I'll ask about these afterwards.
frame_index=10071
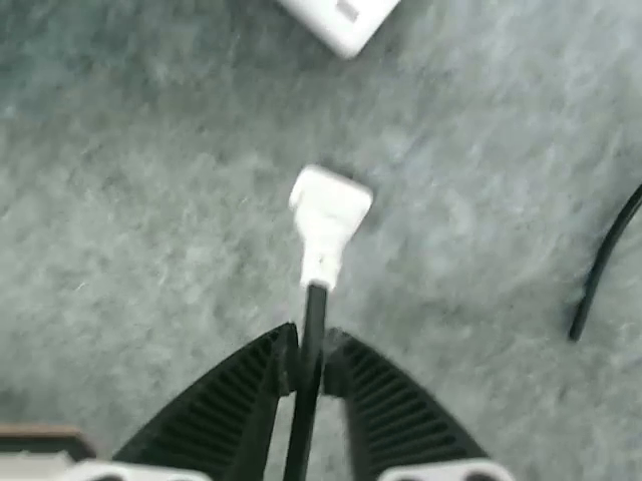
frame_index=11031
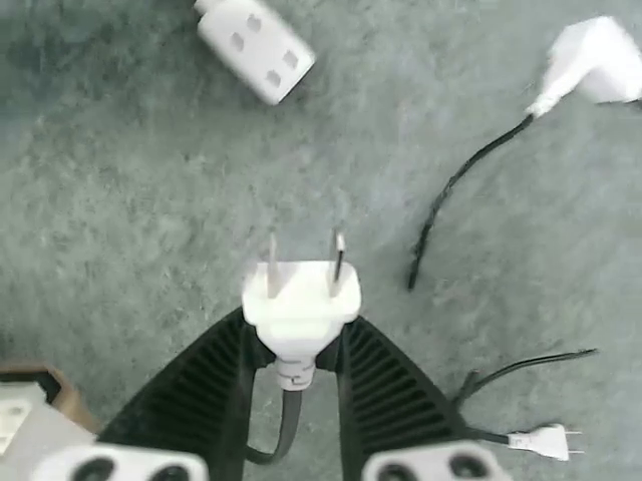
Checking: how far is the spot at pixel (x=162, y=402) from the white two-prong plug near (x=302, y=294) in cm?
about 3.8 centimetres
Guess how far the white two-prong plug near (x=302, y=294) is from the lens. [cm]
about 10.8 centimetres
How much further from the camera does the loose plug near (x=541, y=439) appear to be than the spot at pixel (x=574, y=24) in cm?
about 6.8 centimetres
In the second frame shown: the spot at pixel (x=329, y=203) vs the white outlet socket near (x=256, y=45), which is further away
the spot at pixel (x=329, y=203)
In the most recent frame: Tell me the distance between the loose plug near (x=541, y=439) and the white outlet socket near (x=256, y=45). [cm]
about 32.0 centimetres
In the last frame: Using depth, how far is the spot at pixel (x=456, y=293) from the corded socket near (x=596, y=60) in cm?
about 15.1 centimetres
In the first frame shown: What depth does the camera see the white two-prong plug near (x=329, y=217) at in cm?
about 12.9 centimetres
